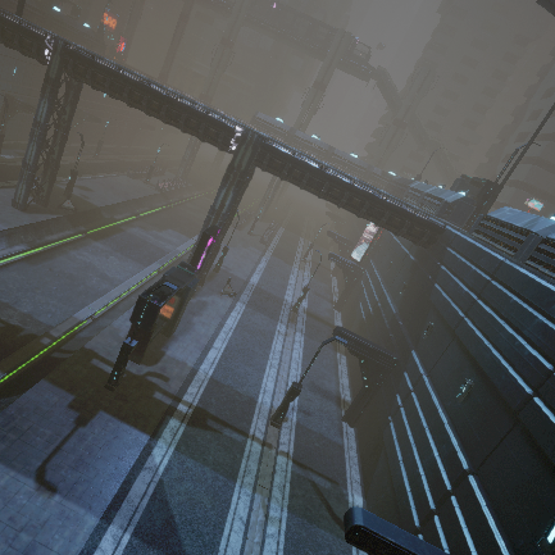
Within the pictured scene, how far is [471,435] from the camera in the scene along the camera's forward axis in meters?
14.7

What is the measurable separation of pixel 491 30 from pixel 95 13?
66.7 metres

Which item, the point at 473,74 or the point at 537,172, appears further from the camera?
the point at 473,74

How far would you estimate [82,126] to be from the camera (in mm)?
52746

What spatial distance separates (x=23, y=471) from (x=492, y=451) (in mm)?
14691

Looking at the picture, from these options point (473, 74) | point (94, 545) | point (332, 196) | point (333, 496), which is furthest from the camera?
point (473, 74)

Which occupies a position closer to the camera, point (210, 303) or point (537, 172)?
point (210, 303)

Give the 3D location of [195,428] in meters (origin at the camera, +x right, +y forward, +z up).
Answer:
(-3.67, 17.88, -6.58)

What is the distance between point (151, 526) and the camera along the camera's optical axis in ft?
43.2

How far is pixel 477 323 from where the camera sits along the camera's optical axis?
56.3ft

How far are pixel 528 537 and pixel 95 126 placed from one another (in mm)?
61934

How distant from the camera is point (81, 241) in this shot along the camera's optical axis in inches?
1215

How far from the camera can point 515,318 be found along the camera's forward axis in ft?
49.4

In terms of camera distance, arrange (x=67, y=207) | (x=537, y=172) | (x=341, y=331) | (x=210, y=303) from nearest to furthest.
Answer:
(x=341, y=331), (x=210, y=303), (x=67, y=207), (x=537, y=172)

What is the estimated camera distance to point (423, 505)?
14867mm

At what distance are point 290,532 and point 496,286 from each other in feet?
40.5

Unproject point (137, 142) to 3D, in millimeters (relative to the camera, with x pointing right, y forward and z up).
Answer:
(-25687, 71927, 24647)

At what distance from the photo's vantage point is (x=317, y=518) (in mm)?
16924

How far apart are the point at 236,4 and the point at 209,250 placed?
55.7 metres

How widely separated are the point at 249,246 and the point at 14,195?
81.8 feet

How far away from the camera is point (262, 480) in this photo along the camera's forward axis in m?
17.2

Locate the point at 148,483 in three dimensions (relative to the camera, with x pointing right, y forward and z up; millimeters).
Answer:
(-4654, 14410, -7297)

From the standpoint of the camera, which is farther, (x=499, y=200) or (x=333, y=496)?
(x=499, y=200)
